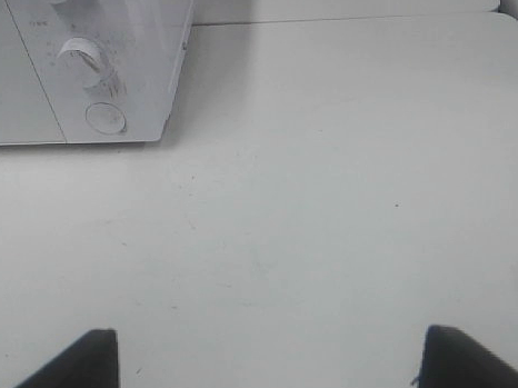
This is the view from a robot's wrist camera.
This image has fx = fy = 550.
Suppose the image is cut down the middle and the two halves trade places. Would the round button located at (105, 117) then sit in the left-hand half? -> no
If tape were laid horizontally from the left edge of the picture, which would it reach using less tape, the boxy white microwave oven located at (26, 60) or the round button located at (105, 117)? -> the boxy white microwave oven
